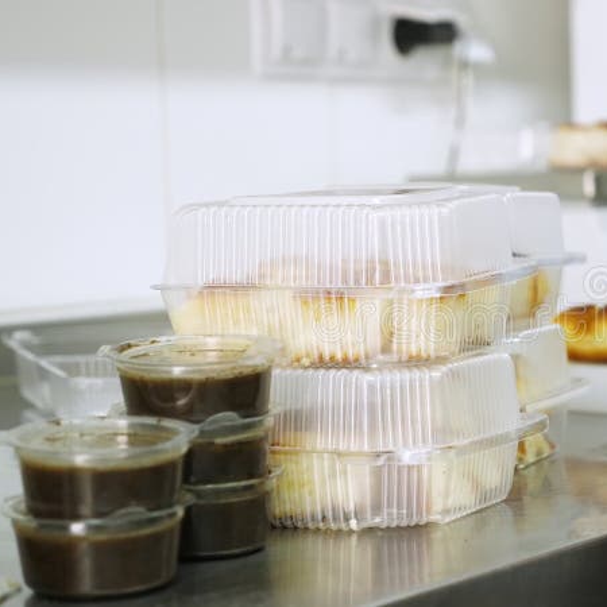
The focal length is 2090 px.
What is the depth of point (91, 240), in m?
1.71
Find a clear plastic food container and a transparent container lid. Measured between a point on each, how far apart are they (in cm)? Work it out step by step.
Clear plastic food container: at (355, 317), depth ~ 95.1 cm
Transparent container lid: at (343, 238), depth ~ 95.3 cm
Difference across the image ~ 3.7 cm
Depth difference = 95.3 - 95.1 = 0.2 cm
Straight-line distance = sqrt(difference across the image**2 + depth difference**2) = sqrt(3.7**2 + 0.2**2) = 3.7 cm
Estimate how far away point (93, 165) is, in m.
1.70
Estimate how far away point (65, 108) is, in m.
1.67
